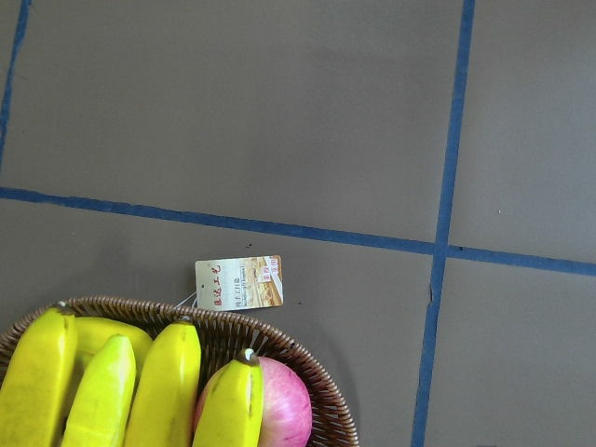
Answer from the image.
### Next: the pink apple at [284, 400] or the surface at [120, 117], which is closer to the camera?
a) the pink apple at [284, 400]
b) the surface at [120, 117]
a

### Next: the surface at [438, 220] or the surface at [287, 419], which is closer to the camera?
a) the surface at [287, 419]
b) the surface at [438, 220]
a

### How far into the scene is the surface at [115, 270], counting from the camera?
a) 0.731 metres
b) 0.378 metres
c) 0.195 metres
b

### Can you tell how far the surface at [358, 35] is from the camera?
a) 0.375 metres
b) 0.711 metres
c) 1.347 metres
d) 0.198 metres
a

